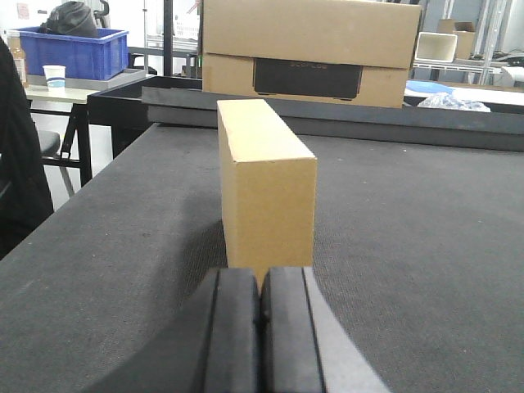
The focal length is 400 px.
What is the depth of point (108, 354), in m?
0.294
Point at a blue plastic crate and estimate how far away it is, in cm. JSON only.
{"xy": [70, 52], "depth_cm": 150.2}
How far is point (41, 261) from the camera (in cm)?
40.3
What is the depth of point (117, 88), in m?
1.524
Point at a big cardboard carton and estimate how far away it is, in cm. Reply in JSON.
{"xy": [306, 52], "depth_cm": 91.3}
